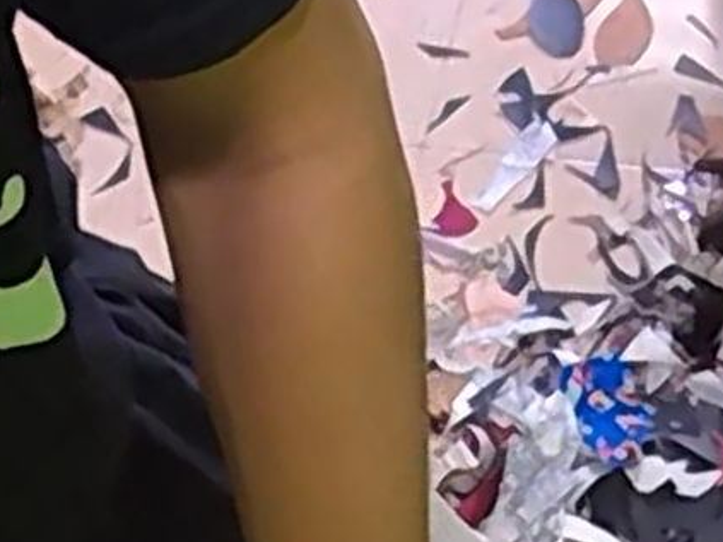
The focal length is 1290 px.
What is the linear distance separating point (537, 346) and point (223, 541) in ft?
3.592

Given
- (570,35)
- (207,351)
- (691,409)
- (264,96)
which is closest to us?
(264,96)

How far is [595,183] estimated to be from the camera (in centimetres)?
167.9

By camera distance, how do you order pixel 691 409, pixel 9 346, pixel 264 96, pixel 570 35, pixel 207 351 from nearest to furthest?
pixel 9 346
pixel 264 96
pixel 207 351
pixel 691 409
pixel 570 35

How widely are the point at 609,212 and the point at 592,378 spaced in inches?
9.67

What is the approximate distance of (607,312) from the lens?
155.1 cm

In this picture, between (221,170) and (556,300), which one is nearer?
(221,170)

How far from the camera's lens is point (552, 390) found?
1.504 m

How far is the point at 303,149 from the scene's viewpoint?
0.371 metres

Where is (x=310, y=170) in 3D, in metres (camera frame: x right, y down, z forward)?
(-0.015, -0.029, 0.373)

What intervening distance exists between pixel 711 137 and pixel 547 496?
0.586 m

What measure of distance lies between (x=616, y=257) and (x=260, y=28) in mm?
1312

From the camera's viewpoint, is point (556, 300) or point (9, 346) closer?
point (9, 346)

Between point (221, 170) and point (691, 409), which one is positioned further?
point (691, 409)

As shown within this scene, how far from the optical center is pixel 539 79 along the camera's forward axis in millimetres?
1791

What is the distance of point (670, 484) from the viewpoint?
140.7cm

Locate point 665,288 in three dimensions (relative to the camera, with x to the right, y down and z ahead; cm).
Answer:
(36.9, 2.1, 154.1)

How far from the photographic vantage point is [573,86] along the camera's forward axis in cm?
177.2

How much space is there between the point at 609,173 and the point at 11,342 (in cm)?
144.8

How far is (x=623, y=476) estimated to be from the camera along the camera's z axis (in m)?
1.423

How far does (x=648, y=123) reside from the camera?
5.622 ft

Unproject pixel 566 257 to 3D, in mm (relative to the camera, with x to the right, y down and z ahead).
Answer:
(261, -17, 1624)
